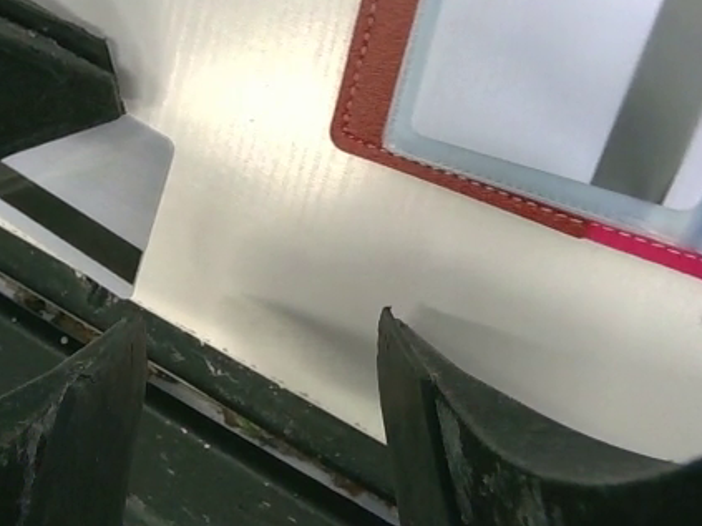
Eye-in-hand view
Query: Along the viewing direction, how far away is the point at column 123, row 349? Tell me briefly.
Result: Maybe 124 mm.
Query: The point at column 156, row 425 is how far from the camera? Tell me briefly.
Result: Roughly 205 mm from the viewpoint.
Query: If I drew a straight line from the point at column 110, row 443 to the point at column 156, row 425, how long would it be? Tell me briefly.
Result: My estimate is 95 mm.
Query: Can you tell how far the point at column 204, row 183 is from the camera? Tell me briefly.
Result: Approximately 167 mm.
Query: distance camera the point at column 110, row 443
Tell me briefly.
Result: Close to 114 mm.
